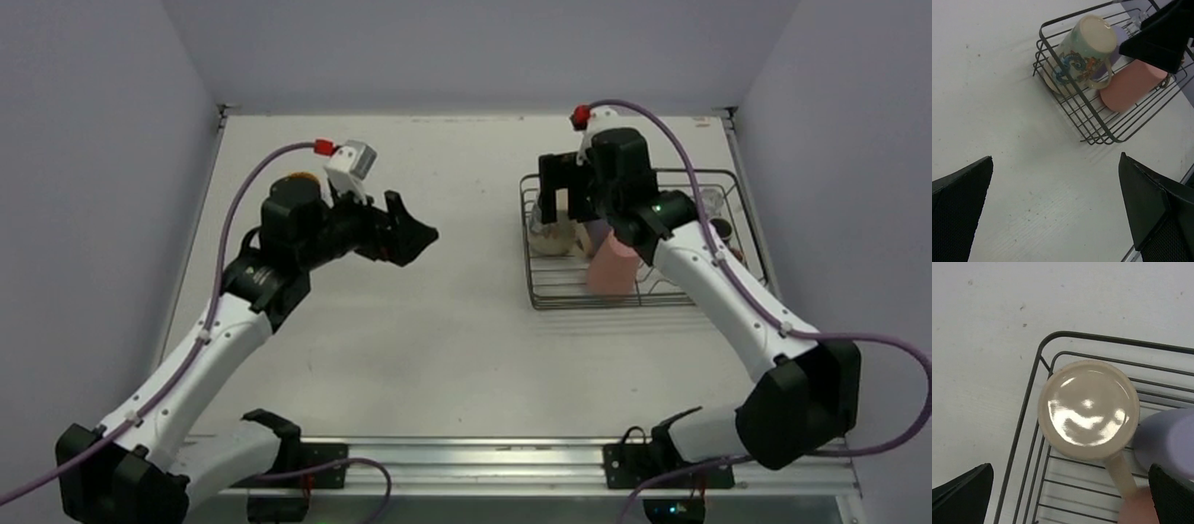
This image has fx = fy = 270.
How much more forward travel do the fingers need to be level with the lavender cup at <1182, 442>?
45mm more.
Could you tell me how far to the left or right the lavender cup at <1182, 442> is from the fingers?
Should be 90mm right.
